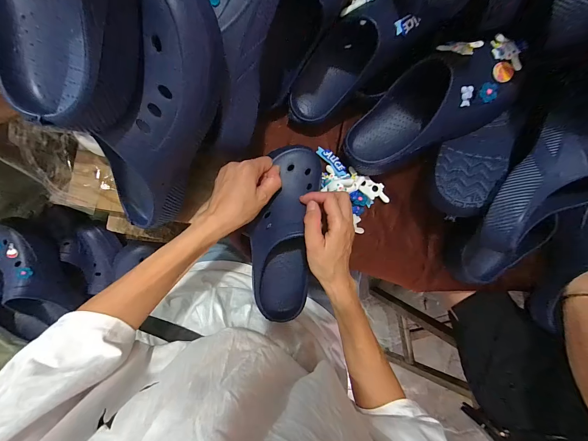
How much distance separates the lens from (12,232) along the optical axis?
0.62m

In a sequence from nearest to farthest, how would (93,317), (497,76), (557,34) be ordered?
(93,317) < (557,34) < (497,76)

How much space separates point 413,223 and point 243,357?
0.35 meters

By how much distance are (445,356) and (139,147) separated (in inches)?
55.26

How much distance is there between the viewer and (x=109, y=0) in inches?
7.58

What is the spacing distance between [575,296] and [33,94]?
77.5 centimetres

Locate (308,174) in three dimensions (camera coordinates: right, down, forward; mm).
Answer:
(20, -66, 395)

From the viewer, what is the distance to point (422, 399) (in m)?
1.27

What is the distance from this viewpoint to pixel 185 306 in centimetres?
46.7

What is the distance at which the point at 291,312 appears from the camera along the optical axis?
42.7cm

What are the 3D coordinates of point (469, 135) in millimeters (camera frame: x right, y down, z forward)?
(268, -130, 419)

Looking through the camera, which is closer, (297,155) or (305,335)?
(297,155)

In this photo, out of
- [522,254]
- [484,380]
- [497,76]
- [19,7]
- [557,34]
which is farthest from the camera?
[484,380]

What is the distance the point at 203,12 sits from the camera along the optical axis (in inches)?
9.12

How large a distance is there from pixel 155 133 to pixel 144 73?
5.1 centimetres

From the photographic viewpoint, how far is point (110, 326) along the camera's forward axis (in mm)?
282

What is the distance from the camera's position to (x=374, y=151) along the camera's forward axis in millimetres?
450

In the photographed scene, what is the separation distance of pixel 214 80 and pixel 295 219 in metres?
0.19

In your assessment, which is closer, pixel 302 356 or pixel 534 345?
pixel 302 356

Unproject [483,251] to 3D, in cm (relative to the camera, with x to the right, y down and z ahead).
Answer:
(31.3, 5.1, 45.3)

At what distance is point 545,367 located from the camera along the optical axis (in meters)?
0.49

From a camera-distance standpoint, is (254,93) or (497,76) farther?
(497,76)

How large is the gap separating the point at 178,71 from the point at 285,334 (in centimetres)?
39.6
